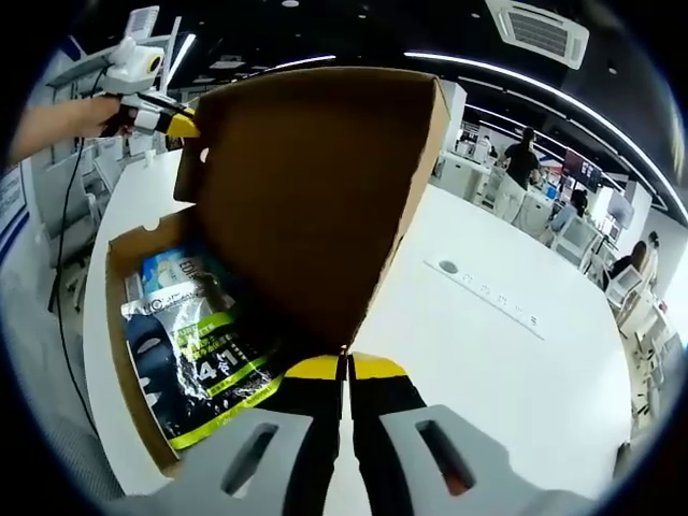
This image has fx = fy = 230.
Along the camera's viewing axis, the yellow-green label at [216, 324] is 16.9 cm out.
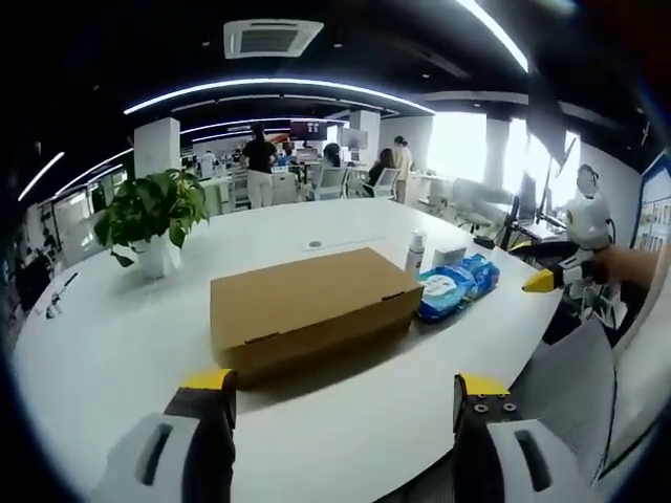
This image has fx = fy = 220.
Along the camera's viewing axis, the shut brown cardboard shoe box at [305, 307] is 27.0 cm out.
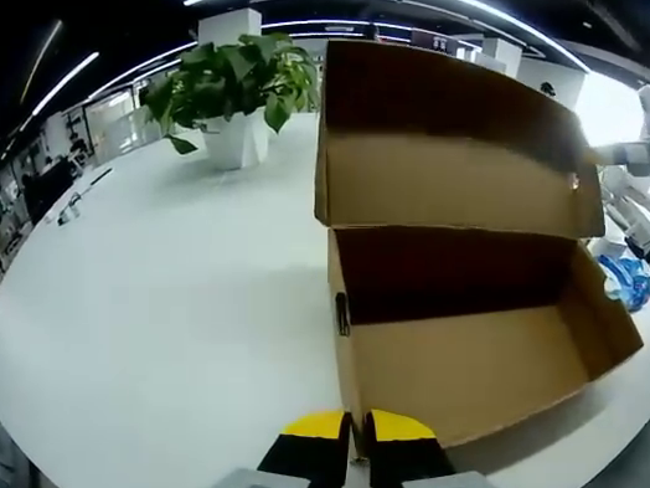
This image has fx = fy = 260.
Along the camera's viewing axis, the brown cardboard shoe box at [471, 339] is 18.9 cm out.
